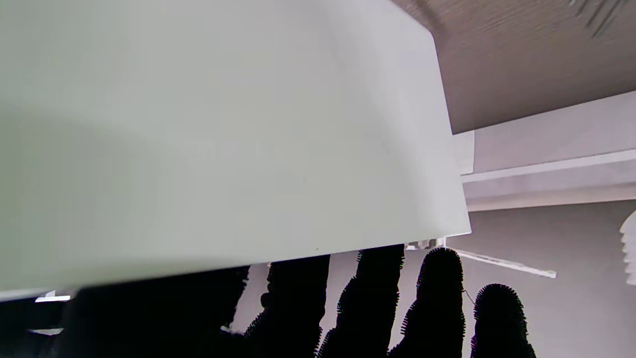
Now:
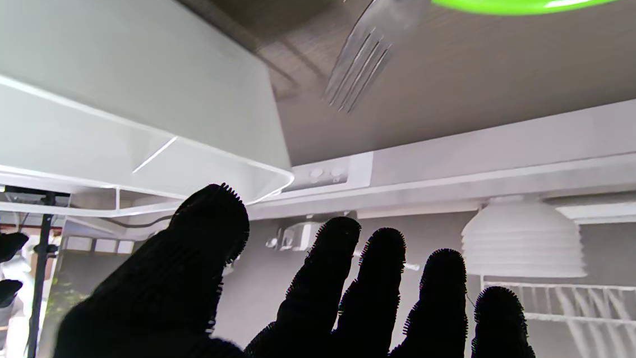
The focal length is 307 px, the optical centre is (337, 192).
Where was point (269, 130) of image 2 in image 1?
[401, 96]
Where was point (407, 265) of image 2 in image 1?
[536, 269]
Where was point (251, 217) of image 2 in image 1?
hidden
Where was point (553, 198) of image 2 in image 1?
out of view
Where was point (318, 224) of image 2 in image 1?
hidden
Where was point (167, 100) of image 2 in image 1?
[287, 44]
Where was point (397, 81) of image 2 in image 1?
[545, 25]
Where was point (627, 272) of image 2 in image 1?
out of view
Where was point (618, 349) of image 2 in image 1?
out of view
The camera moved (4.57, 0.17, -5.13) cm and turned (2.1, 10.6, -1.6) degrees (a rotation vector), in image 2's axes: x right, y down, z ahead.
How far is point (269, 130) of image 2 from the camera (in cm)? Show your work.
Same point in image 1: (401, 96)
Lens distortion: small
Without the rotation = (401, 96) rotated by (-2.1, -10.6, 1.6) degrees = (345, 111)
Parallax in x = 345 - 269 = 76 px
Pixels from centre = 345 - 337 = 8 px
Depth = (focal length · move right - pixels from centre · move ahead) / parallax = (307 · 4.57 - 8 · (-5.13)) / 76 = (1402.99 - (-41.04)) / 76 = 1444.03 / 76 = 19.0 cm
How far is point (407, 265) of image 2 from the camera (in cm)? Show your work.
Same point in image 1: (536, 269)
Lens distortion: small
Without the rotation = (536, 269) rotated by (-2.1, -10.6, 1.6) degrees = (463, 278)
Parallax in x = 463 - 407 = 56 px
Pixels from centre = 463 - 337 = 126 px
Depth = (focal length · move right - pixels from centre · move ahead) / parallax = (307 · 4.57 - 126 · (-5.13)) / 56 = (1402.99 - (-646.38)) / 56 = 2049.37 / 56 = 36.6 cm
